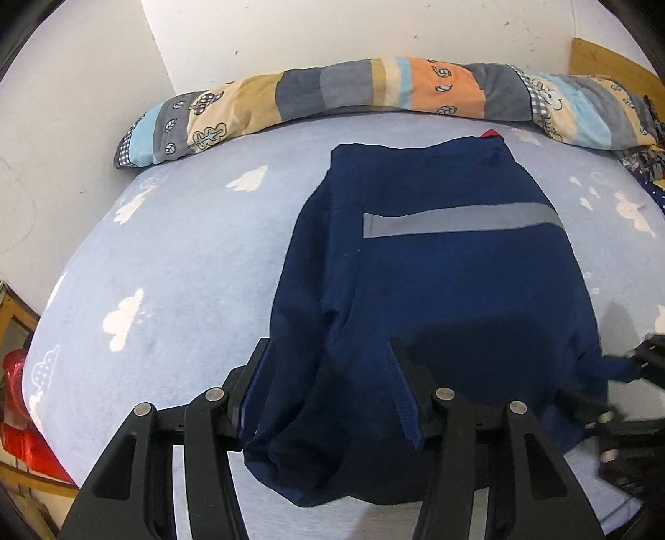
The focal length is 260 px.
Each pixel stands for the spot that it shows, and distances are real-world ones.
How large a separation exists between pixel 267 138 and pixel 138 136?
1.567 feet

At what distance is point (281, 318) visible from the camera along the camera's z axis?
0.174 m

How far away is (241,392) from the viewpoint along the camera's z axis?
0.250 feet

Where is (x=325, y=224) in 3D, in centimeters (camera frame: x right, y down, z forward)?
(-0.5, -3.7, 21.0)

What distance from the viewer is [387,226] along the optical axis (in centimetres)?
19.1

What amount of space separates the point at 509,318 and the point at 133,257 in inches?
20.08

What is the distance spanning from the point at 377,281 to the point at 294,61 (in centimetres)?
110.0

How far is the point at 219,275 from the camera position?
0.274m

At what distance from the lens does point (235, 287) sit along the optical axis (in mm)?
256

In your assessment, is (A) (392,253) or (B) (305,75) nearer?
(A) (392,253)

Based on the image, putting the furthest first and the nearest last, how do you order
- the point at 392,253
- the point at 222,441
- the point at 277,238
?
the point at 277,238, the point at 392,253, the point at 222,441

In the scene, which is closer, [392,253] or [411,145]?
[392,253]

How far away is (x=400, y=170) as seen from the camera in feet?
0.747

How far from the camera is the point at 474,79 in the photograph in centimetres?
42.1

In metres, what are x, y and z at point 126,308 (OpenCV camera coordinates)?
(-0.290, 0.051, 0.275)

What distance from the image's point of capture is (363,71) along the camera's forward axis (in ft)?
1.514

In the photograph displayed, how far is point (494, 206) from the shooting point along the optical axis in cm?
19.1

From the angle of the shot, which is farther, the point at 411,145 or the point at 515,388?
the point at 411,145

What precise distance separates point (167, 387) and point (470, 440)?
0.251 meters

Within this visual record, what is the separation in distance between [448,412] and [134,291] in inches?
15.62

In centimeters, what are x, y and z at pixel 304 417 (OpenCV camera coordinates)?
(-1.6, 8.6, 13.2)

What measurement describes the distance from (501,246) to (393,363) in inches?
5.33

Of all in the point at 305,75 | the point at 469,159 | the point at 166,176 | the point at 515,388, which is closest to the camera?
the point at 515,388
